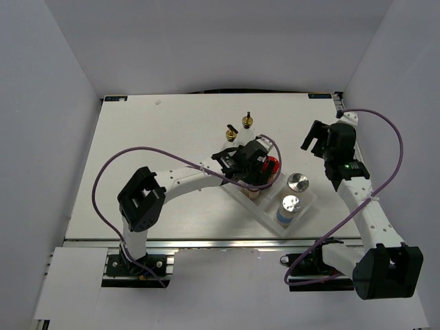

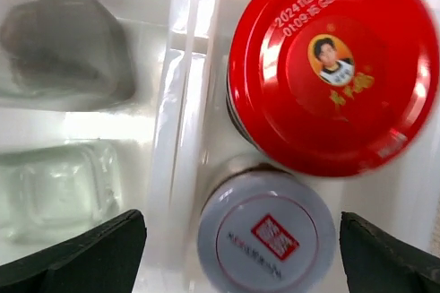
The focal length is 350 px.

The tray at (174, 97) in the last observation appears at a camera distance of 15.9 cm.
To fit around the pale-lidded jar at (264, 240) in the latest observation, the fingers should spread 5.9 cm.
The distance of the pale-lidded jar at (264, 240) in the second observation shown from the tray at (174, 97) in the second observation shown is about 7.5 cm.
